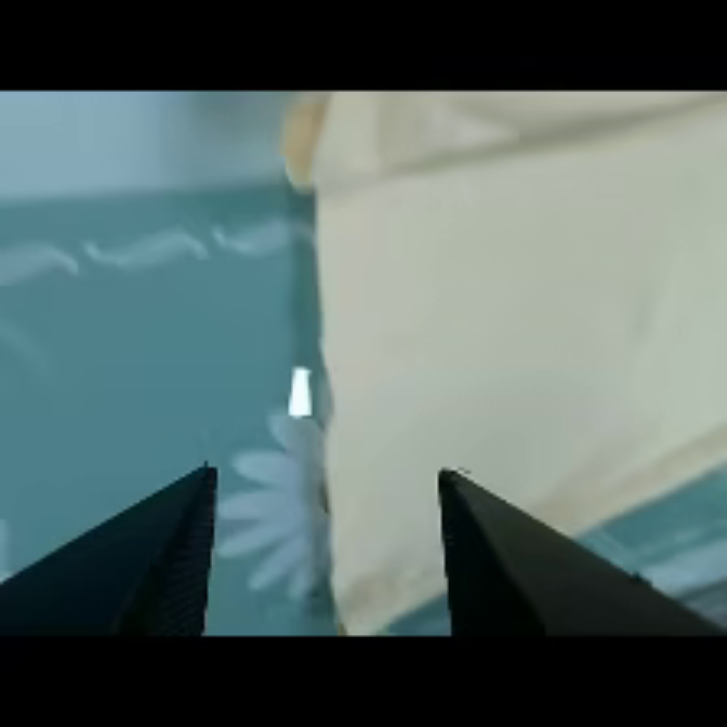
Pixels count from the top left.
Depth to the spot at pixel column 102, row 407, please. [mm]
238mm
Depth to the spot at pixel column 173, row 287, please. [mm]
230mm
Depth to the spot at pixel column 283, row 468, please. [mm]
282mm
Depth to the spot at pixel column 436, row 563, please. [mm]
350mm
Depth to the spot at pixel column 69, row 387, please. [mm]
231mm
